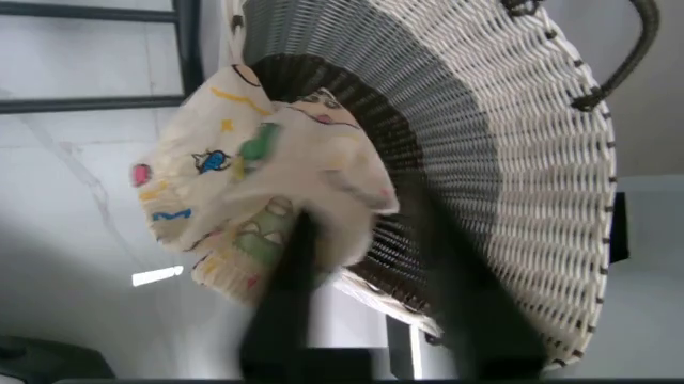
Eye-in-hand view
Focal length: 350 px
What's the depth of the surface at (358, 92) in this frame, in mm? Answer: Its depth is about 562 millimetres.
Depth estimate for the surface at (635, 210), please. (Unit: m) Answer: 0.930 metres from the camera.
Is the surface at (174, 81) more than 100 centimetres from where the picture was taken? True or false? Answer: false
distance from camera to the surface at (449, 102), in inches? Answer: The camera is 19.3 inches from the surface at (449, 102).
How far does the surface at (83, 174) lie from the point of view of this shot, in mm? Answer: It's 537 millimetres away.
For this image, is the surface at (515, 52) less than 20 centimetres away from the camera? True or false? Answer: false
